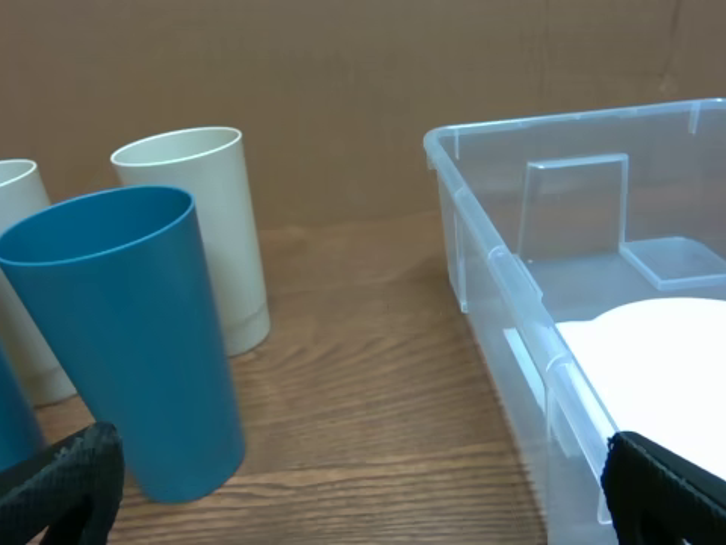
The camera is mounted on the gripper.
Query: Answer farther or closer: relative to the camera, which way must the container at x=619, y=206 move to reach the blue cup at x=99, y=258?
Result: Closer
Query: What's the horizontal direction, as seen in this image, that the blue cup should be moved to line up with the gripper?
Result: Right
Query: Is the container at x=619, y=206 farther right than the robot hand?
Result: Yes
